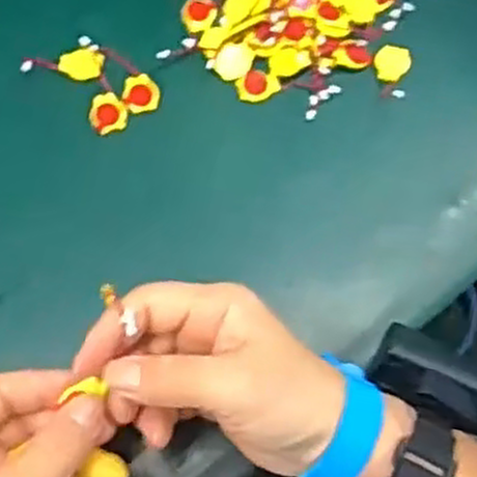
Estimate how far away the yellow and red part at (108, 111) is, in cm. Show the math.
Edges: (106, 92), (106, 135)
Real span ≈ 2.6 cm
Span in the image = 135 - 92 = 43 px
Focal length ≈ 820 px
Distance from the camera = focal length * real span / span in the image = 820 * 2.6 / 43 = 49.6 cm
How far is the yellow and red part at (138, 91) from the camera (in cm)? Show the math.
Edges: (141, 73), (141, 113)
Real span ≈ 2.4 cm
Span in the image = 113 - 73 = 40 px
Distance from the camera = focal length * real span / span in the image = 820 * 2.4 / 40 = 49.2 cm
